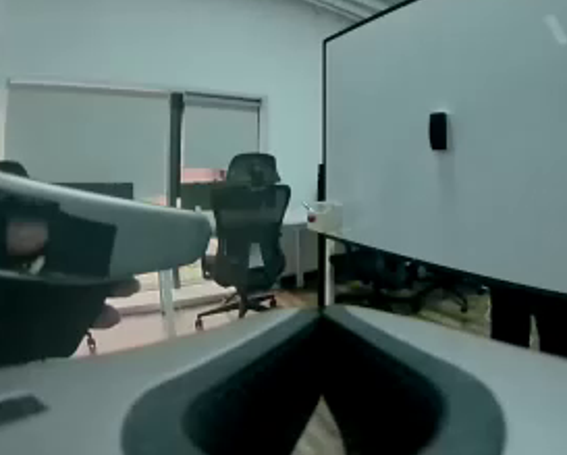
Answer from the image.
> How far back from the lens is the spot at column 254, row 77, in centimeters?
267 cm from the camera.
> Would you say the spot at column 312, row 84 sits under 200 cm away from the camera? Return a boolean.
False
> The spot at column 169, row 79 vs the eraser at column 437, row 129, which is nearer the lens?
Should be the eraser at column 437, row 129.
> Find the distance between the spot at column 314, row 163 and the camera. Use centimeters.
Depth: 312 cm.
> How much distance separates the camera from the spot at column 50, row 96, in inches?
Close to 81 in.
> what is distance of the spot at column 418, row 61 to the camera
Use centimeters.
Its depth is about 82 cm.
